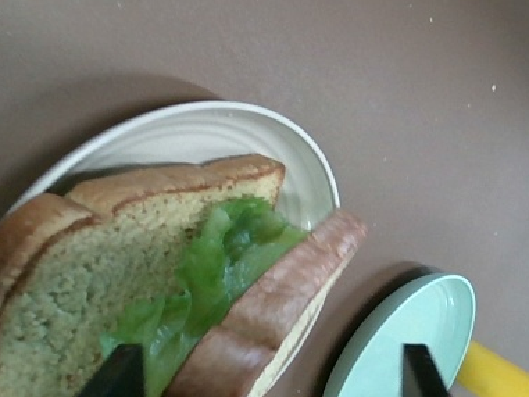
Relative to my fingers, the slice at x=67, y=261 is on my left.
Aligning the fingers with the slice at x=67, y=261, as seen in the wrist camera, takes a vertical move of 1.0in up.
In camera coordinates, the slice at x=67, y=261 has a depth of 7.2in.
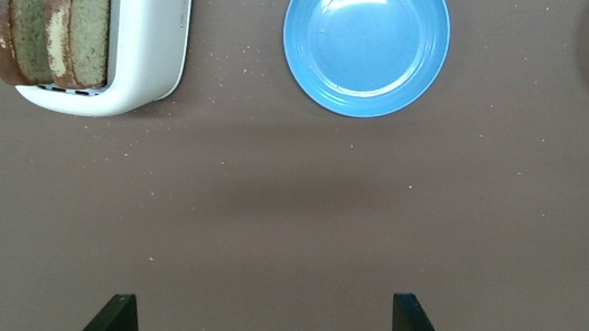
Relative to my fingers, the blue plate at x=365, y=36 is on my right.
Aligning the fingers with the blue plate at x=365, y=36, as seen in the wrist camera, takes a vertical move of 6.1in up.
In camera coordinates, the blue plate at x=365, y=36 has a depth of 21.1in.
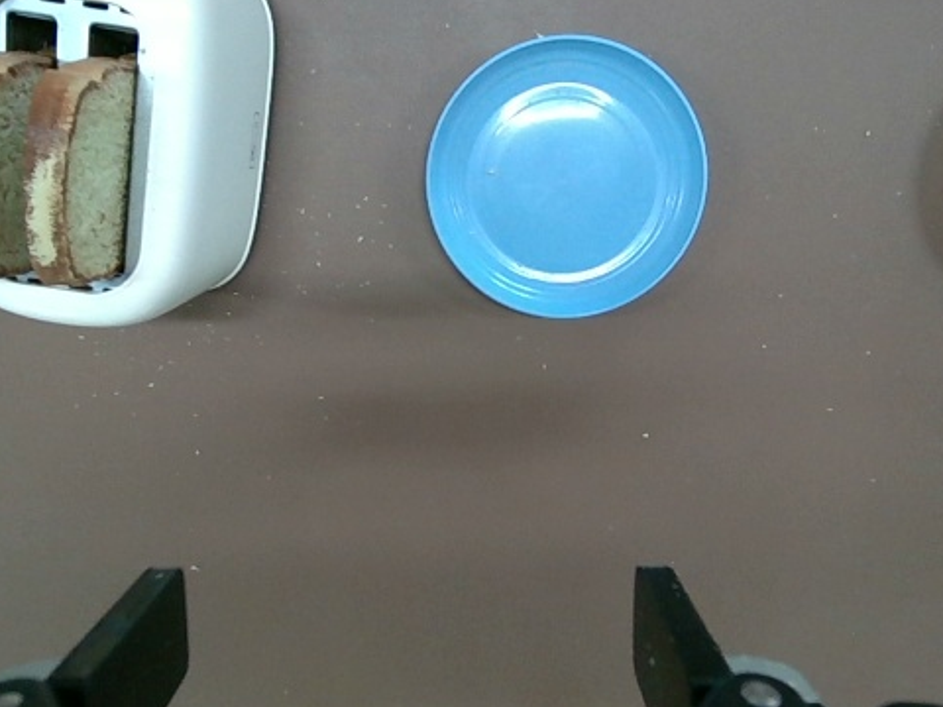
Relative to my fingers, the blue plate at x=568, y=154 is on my right.
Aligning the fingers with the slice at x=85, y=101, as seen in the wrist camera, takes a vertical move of 5.2in up.
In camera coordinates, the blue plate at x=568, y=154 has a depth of 21.6in.
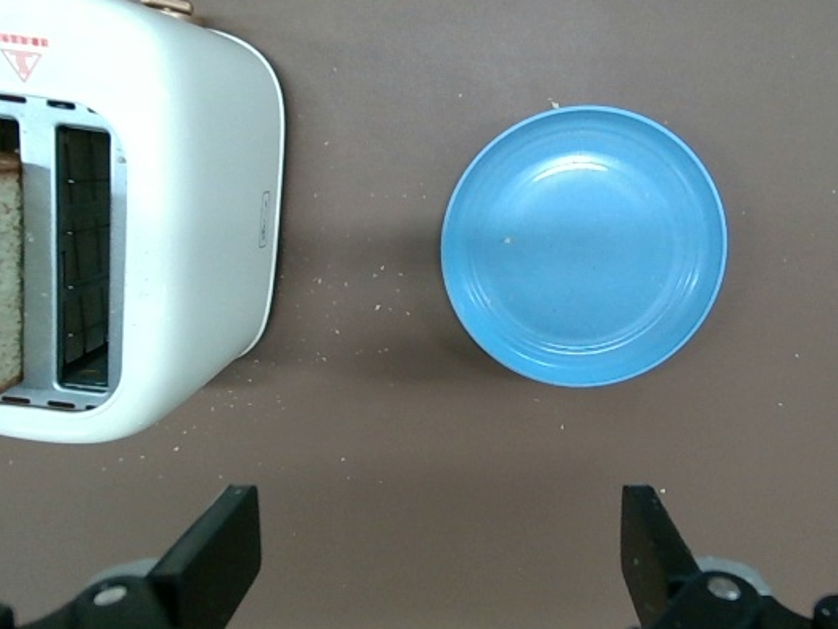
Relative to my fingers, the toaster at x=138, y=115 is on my left.
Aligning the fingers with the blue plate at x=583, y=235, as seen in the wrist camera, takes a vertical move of 2.3in up.
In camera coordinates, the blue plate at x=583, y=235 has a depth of 17.5in.
